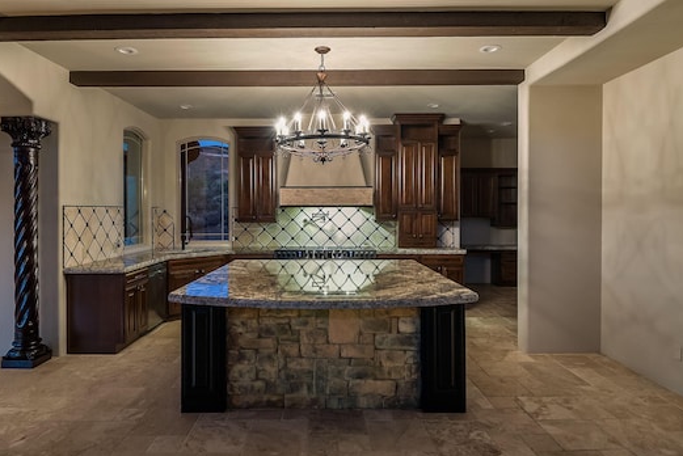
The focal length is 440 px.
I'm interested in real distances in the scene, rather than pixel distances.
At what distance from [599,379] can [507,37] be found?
9.37ft

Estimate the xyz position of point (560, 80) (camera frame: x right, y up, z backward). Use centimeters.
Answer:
(200, 136, -414)

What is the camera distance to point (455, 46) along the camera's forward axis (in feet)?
12.0

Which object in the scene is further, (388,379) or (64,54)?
(64,54)

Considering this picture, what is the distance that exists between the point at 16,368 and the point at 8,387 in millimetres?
449

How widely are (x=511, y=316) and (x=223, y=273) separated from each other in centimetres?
402

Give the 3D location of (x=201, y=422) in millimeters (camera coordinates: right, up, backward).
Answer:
(-917, -1266, -2891)

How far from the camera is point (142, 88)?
15.1ft

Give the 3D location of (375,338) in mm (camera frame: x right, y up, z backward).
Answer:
(232, -765, -3114)

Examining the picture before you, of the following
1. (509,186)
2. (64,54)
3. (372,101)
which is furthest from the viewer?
(509,186)

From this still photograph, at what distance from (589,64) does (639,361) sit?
2.52 metres

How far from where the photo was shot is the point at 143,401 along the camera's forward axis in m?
3.21

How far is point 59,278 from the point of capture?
4039 mm

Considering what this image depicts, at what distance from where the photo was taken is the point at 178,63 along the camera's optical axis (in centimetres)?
397

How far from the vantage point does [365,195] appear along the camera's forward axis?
6120 mm

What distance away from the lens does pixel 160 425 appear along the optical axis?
9.36 ft

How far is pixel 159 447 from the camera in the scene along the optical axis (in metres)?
2.59

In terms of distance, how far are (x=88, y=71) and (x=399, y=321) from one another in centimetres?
374

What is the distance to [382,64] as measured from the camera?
162 inches

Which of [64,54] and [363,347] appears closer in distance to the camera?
[363,347]

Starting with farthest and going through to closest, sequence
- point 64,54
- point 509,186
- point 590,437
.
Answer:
point 509,186 > point 64,54 > point 590,437

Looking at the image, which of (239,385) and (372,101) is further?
(372,101)

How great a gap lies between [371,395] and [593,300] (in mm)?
2605
